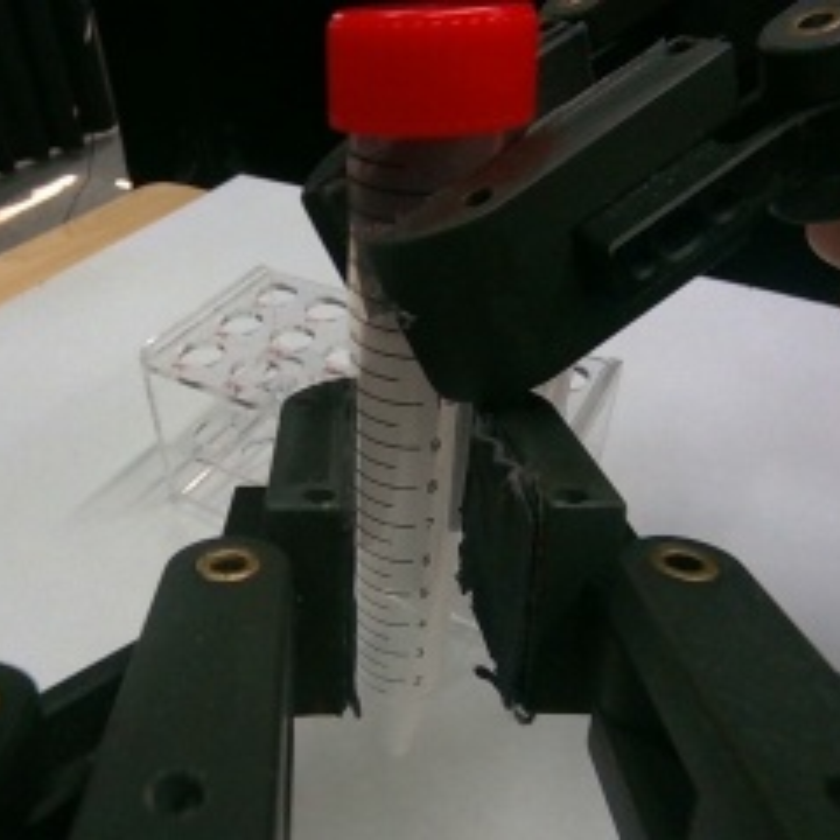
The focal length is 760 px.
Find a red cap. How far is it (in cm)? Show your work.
Location: (428, 61)
Opposite edges: (330, 70), (533, 70)
Span in pixels = 533 − 330 = 203 px
Real span ≈ 1.9 cm
Depth = focal length × real span / span in pixels = 760 × 1.9 / 203 = 7.1 cm
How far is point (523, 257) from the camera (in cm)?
7.6
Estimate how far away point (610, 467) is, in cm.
32.5
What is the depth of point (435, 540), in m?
0.099
